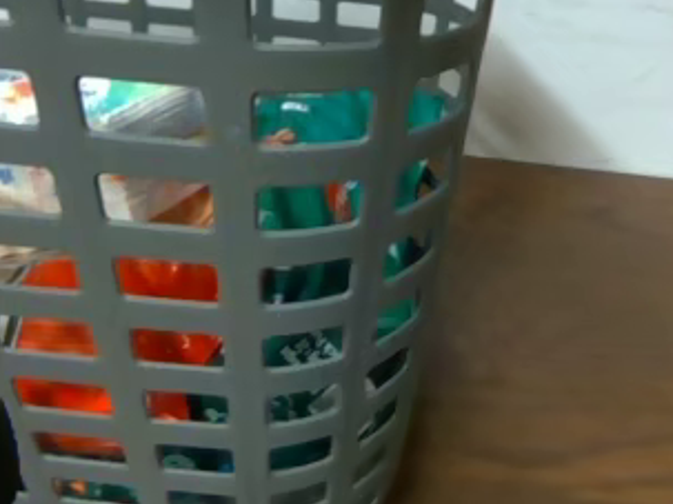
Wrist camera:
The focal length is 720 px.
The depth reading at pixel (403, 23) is 5.7 in.
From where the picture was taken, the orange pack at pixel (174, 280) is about 7.5 in away.
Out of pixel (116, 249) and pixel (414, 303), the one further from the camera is pixel (414, 303).
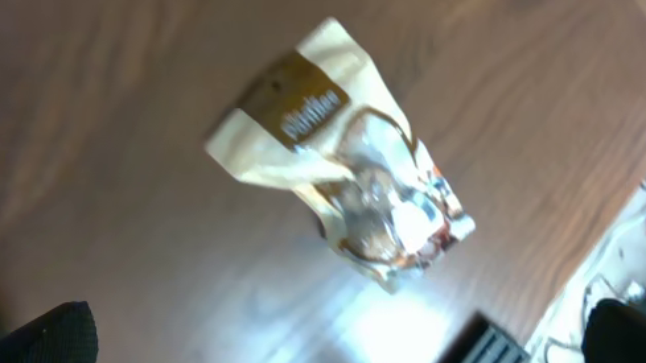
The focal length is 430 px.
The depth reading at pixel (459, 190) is 16.0 in.
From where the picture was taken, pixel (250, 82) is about 14.3 in away.
